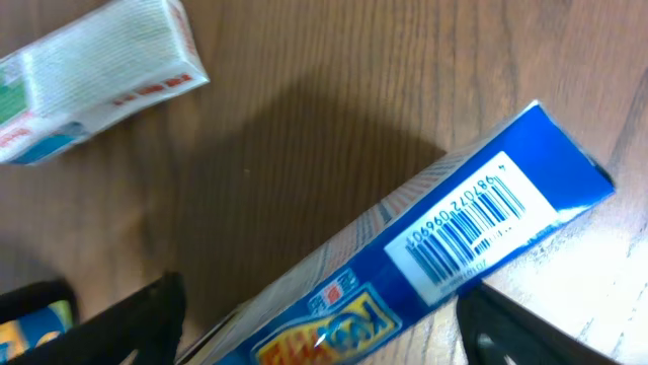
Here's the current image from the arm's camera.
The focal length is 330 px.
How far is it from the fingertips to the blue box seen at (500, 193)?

0.056m

